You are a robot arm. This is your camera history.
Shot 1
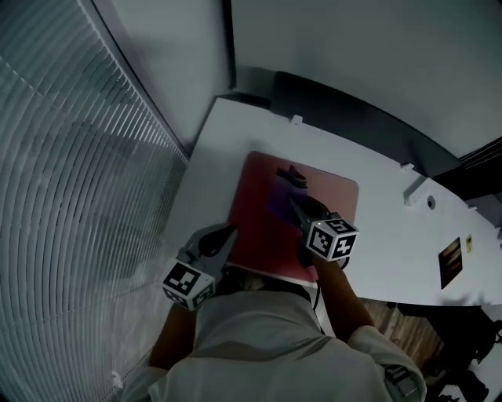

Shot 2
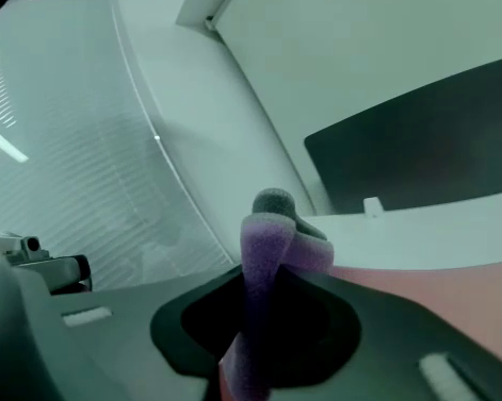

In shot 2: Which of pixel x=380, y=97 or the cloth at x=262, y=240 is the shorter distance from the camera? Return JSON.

{"value": "cloth at x=262, y=240"}

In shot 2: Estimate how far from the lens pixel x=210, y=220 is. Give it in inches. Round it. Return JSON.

{"value_in": 20}

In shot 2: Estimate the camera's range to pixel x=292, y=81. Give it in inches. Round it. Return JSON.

{"value_in": 19}

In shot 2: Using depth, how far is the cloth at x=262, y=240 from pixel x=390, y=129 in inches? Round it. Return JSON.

{"value_in": 13}

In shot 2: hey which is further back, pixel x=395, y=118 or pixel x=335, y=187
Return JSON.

{"value": "pixel x=335, y=187"}

